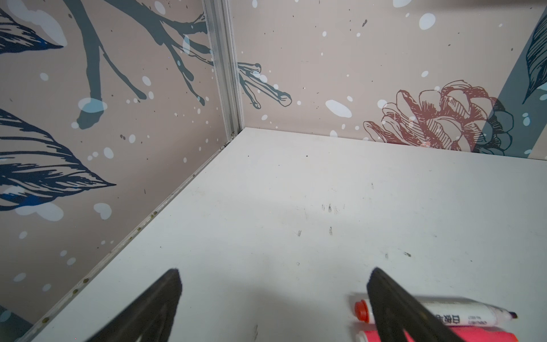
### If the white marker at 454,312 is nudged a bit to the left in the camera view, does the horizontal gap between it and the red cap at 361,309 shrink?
yes

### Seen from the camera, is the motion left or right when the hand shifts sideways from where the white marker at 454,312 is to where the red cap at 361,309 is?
left

